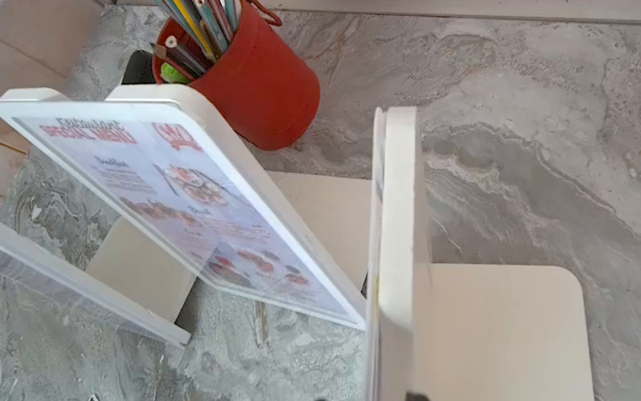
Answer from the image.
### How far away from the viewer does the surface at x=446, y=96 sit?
Approximately 36.1 centimetres

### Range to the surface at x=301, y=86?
Approximately 41.1 centimetres

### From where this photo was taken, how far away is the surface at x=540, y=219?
Approximately 29.3 centimetres

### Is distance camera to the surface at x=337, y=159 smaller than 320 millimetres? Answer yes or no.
No

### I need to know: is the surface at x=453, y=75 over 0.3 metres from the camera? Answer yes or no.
Yes

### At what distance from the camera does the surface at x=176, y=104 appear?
Approximately 18.4 centimetres

